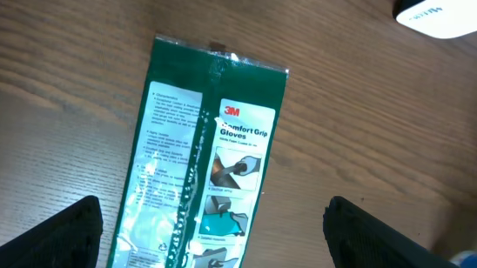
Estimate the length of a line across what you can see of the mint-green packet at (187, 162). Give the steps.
Actual size ≈ 13.4 cm
Edges: (133, 151), (263, 179)
Apparent size = √((263 - 133)² + (179 - 151)²) = 133 px
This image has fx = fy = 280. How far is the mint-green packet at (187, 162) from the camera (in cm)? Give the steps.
Depth = focal length × actual size / apparent size = 280 × 13.4 / 133 = 28.2 cm
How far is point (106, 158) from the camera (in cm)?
26.8
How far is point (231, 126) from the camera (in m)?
0.281
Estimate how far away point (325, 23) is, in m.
0.314
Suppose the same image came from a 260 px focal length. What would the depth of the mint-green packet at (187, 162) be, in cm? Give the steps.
Depth = focal length × actual size / apparent size = 260 × 13.4 / 133 = 26.2 cm
